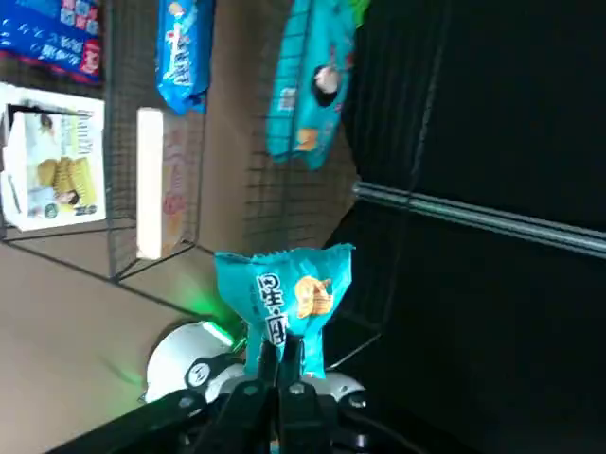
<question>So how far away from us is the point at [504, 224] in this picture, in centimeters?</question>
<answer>84.6 centimetres</answer>
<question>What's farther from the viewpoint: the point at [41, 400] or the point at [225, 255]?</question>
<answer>the point at [41, 400]</answer>
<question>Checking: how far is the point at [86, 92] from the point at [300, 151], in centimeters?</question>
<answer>37.3 centimetres</answer>
